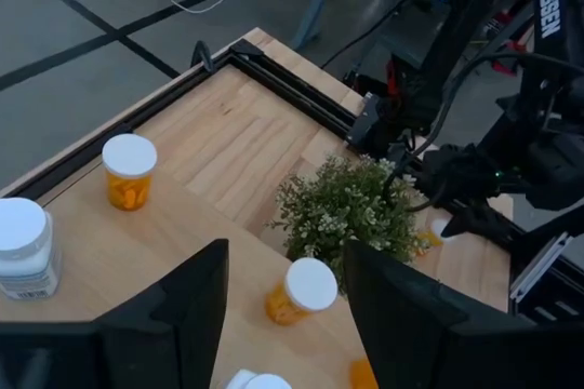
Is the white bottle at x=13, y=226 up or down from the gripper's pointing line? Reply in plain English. Move down.
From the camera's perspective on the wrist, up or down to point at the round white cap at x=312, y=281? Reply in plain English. Down.
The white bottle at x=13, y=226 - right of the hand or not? No
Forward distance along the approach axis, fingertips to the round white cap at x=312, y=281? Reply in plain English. It's 15.5 centimeters.
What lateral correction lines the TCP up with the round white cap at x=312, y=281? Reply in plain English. Should be 3.3 centimeters to the right.
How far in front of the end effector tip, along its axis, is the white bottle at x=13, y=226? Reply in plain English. 10.7 centimeters more.
